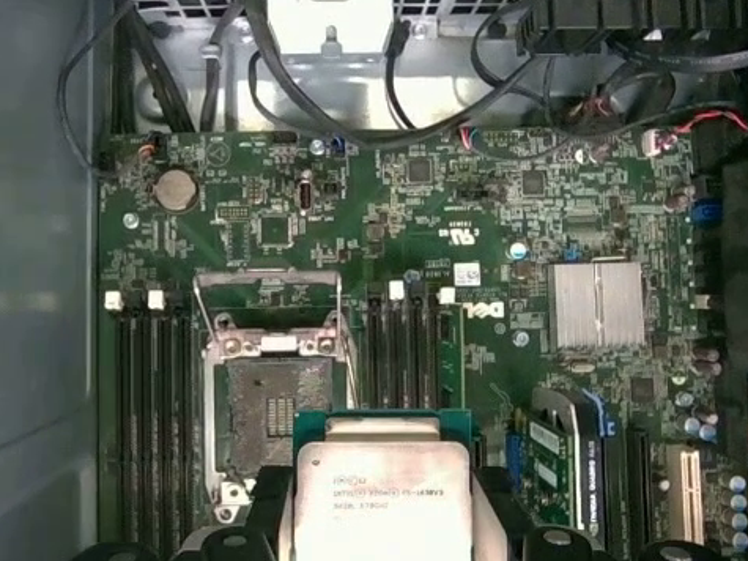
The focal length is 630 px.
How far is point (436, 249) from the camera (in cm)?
31.6
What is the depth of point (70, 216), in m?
0.28
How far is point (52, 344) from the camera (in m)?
0.27
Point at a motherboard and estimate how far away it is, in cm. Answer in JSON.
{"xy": [288, 271], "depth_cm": 31.3}
